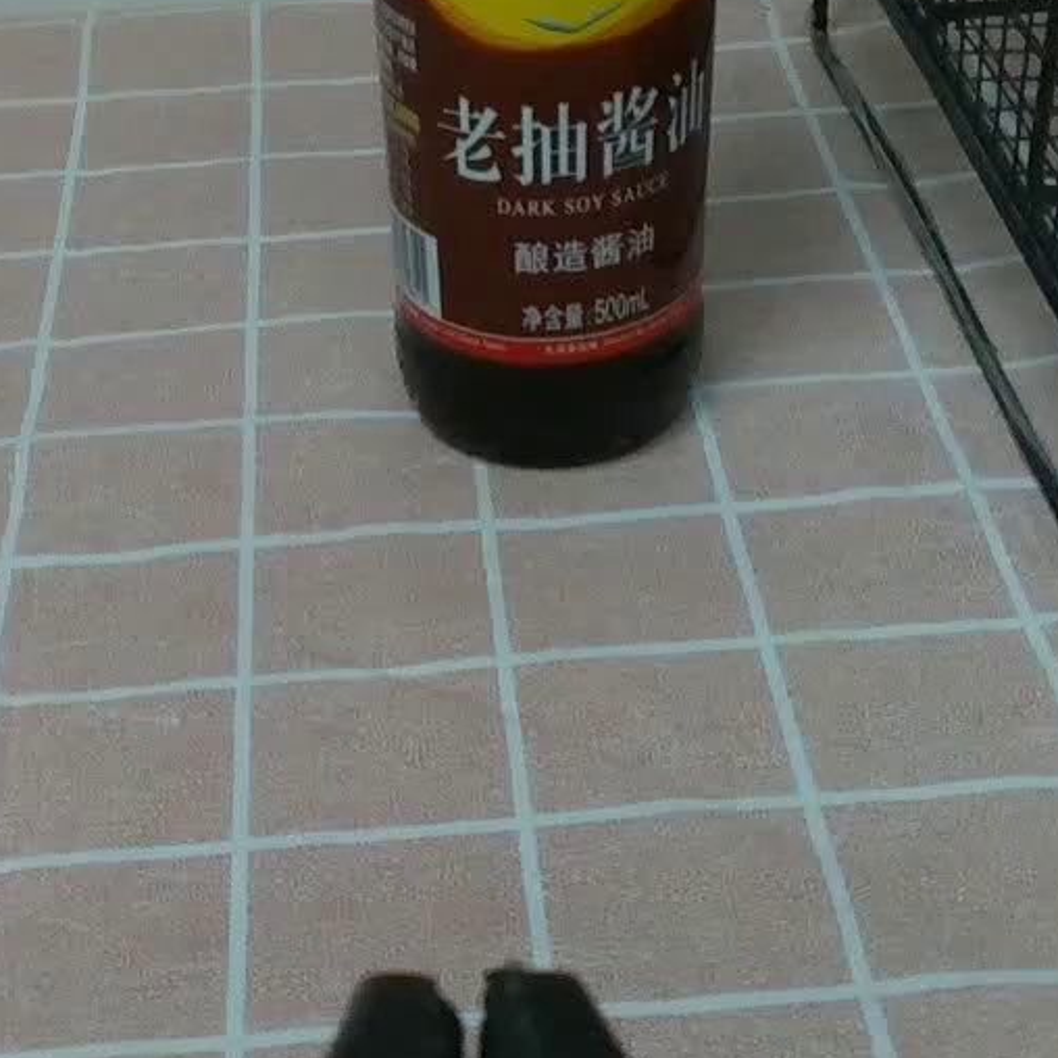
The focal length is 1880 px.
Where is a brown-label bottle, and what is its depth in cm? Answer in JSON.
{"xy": [548, 180], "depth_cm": 35.3}
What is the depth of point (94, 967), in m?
0.311
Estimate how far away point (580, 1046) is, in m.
0.103
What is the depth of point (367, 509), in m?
0.396
